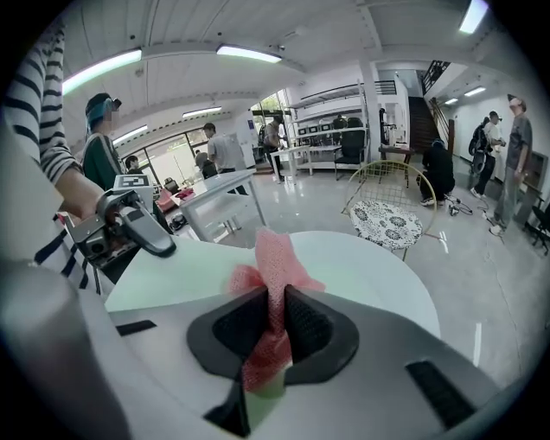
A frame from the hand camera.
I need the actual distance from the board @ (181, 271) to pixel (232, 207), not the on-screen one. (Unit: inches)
Approximately 39.2 inches.
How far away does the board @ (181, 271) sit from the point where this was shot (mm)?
Somewhere near 117 millimeters.
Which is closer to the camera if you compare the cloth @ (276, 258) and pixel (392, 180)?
I'd say the cloth @ (276, 258).
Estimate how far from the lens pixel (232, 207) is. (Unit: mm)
1064 millimeters, roughly.
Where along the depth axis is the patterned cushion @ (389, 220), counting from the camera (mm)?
Looks like 614 millimeters.
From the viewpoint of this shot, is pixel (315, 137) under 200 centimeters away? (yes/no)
No
